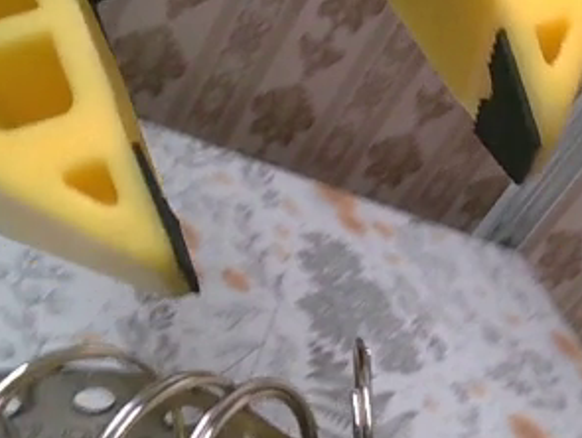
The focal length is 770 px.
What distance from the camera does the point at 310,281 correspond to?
589mm

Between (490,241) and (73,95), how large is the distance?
867 millimetres

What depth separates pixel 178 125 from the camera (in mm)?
756

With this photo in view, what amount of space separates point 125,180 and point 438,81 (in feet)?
2.394

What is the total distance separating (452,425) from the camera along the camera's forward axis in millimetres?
530

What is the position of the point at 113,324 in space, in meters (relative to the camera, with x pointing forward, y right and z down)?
(0.448, -0.100, 0.060)

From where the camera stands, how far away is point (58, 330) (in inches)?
16.63

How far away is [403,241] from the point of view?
72.5 cm

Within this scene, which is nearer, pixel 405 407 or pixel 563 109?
pixel 563 109

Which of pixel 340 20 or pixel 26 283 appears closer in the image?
pixel 26 283

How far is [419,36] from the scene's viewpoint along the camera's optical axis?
5.22 inches

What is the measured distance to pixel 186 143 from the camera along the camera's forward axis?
0.664 m

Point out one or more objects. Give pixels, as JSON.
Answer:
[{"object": "thin metal keyring", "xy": [362, 391]}]

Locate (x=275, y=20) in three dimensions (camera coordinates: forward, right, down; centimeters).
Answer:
(71.1, -1.3, -18.2)

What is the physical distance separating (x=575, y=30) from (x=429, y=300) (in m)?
0.572

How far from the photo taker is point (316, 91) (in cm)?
76.5

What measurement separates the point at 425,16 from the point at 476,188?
0.785 metres

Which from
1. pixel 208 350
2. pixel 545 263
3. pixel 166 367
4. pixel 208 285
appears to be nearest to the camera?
pixel 166 367
